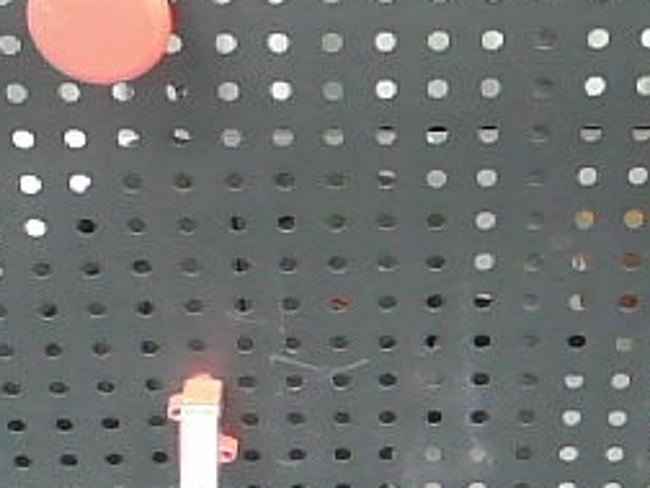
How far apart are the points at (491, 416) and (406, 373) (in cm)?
3.5
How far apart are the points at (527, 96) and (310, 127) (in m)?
0.067
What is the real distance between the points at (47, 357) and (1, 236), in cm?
4.8
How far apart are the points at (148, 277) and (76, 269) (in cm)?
2.3
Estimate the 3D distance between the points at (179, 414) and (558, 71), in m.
0.174
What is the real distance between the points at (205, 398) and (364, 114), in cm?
11.5
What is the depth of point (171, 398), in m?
0.431
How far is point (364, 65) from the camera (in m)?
0.380
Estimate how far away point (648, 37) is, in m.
0.375
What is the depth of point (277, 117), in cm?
38.6
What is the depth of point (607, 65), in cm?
37.9
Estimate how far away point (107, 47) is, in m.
0.348
